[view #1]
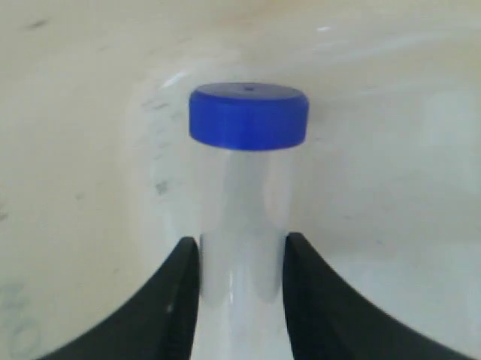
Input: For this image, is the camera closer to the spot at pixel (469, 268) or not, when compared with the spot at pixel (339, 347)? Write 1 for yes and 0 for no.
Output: 0
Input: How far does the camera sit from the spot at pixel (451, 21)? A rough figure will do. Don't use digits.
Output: One hundred six millimetres.
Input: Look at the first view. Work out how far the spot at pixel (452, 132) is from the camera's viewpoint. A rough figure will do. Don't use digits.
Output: One hundred thirteen millimetres.
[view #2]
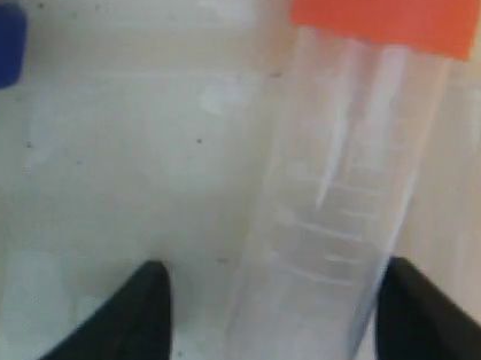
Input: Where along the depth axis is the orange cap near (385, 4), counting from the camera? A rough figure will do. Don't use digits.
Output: Ninety-six millimetres.
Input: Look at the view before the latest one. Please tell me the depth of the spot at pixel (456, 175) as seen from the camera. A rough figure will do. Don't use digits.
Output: One hundred fifteen millimetres.
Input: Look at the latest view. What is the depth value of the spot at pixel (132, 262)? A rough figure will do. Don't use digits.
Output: One hundred twenty-five millimetres.
